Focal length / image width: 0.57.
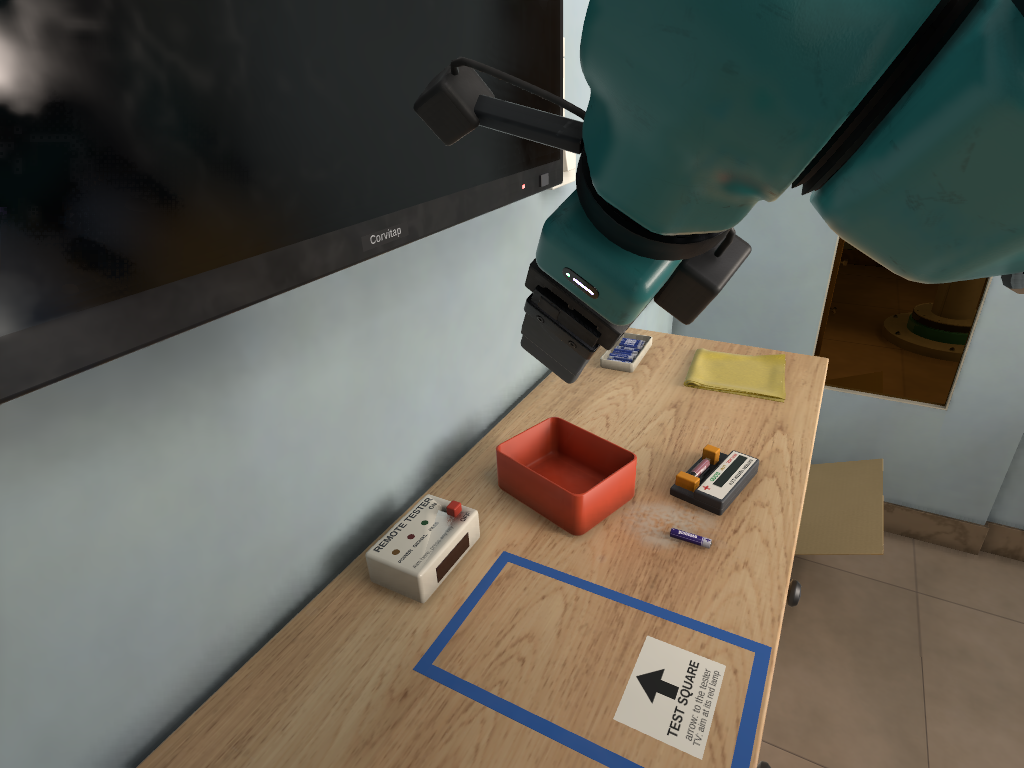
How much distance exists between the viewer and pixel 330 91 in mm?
422

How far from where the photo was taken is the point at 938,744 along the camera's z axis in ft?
4.042

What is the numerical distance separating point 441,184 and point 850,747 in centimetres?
138.7

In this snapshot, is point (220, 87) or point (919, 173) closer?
point (919, 173)

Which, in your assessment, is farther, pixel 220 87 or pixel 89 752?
pixel 89 752

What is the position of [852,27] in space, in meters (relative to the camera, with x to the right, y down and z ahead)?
(0.076, -0.080, 0.134)

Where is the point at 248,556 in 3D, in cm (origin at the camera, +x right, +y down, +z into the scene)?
(-23.6, 15.5, 53.5)

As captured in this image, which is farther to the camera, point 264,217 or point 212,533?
point 212,533

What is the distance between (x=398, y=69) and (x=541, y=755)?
54.8 centimetres

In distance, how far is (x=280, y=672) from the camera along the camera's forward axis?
528 mm

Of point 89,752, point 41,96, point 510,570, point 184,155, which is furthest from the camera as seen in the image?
point 510,570

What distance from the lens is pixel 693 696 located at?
49.3cm

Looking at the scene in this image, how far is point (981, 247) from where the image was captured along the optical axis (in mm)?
143

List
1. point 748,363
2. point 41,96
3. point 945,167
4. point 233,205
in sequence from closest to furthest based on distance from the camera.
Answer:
1. point 945,167
2. point 41,96
3. point 233,205
4. point 748,363

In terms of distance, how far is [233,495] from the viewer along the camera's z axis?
19.98 inches

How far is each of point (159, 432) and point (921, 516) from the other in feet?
6.426

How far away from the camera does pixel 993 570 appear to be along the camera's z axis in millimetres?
1641

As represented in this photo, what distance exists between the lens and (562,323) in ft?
0.938

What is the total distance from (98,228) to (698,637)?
54.7cm

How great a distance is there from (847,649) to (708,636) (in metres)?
1.168

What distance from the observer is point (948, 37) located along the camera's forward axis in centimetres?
13.6

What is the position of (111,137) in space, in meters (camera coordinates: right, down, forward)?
(-0.205, -0.126, 0.305)

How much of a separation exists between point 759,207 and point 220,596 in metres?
1.554
